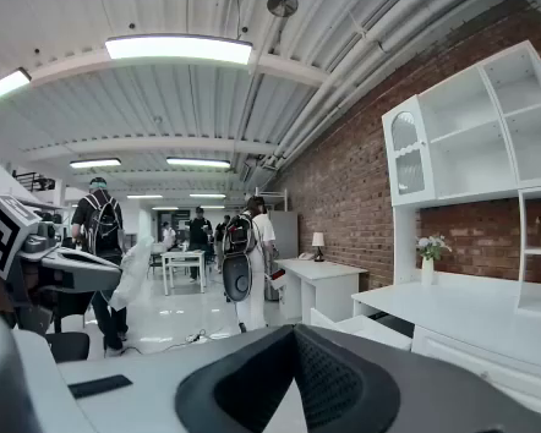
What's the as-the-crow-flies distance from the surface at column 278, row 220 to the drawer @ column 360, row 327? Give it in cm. Around 229.6 centimeters.
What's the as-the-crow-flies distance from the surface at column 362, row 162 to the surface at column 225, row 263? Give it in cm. Around 169.6 centimeters.
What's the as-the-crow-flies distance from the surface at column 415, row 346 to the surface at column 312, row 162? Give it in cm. Around 266.0 centimeters.
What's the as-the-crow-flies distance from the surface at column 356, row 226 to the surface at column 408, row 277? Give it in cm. Around 84.0 centimeters.
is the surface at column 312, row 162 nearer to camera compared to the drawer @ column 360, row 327 No.
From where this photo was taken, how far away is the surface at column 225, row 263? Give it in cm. Around 172.3 centimeters.
